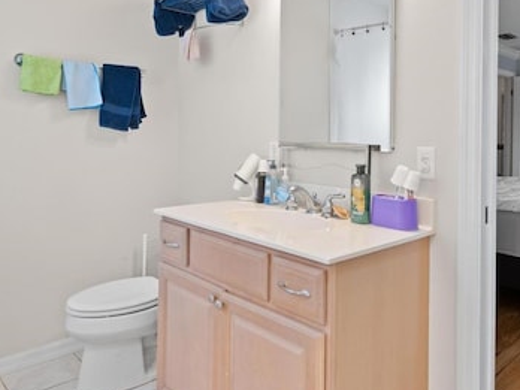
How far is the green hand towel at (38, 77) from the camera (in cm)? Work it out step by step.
Endpoints: (19, 74), (62, 74)
Physical size ≈ 22.3 cm
Size in pixels = 62 - 19 = 43 px
Focal length ≈ 470 px
Distance from the camera = focal length * physical size / size in pixels = 470 * 22.3 / 43 = 243.7 cm
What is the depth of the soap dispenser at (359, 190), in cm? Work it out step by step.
Endpoints: (360, 164), (360, 224)
Physical size ≈ 22.5 cm
Size in pixels = 224 - 164 = 60 px
Distance from the camera = focal length * physical size / size in pixels = 470 * 22.5 / 60 = 176.2 cm
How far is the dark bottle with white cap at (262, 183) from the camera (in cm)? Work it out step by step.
Endpoints: (264, 158), (258, 203)
Physical size ≈ 21.3 cm
Size in pixels = sqrt((264 - 258)^2 + (203 - 158)^2) = 45 px
Distance from the camera = focal length * physical size / size in pixels = 470 * 21.3 / 45 = 222.5 cm
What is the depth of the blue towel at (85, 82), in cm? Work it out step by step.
Endpoints: (81, 61), (81, 110)
Physical size ≈ 26.4 cm
Size in pixels = 110 - 61 = 49 px
Distance from the camera = focal length * physical size / size in pixels = 470 * 26.4 / 49 = 253.2 cm
